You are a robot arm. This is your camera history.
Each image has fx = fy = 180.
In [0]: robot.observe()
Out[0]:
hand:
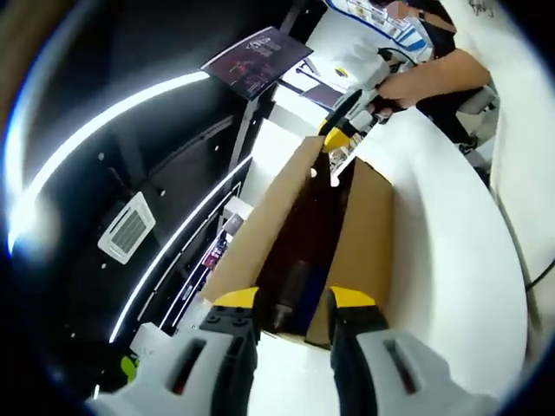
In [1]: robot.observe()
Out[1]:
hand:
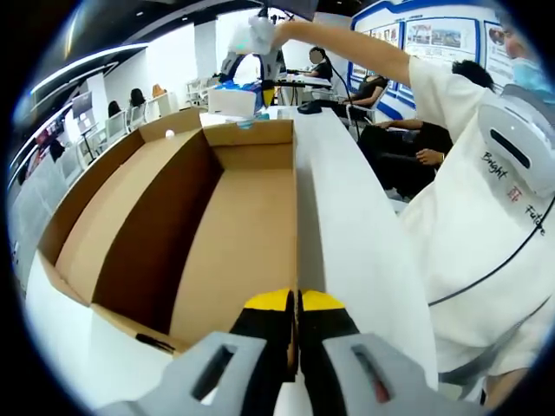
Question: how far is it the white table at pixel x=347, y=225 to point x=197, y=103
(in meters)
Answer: 4.66 m

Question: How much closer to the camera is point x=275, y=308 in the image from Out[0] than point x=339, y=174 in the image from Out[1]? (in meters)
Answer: 0.09 m

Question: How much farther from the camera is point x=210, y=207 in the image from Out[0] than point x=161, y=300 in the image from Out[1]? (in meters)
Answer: 5.04 m

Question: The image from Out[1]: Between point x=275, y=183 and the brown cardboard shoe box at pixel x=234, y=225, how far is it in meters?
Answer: 0.10 m

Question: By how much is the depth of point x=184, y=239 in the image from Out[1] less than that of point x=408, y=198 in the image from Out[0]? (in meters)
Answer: 0.05 m

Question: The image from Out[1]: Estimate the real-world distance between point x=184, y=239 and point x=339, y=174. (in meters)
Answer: 0.28 m

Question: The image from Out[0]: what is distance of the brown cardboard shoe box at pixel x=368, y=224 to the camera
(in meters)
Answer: 0.21 m

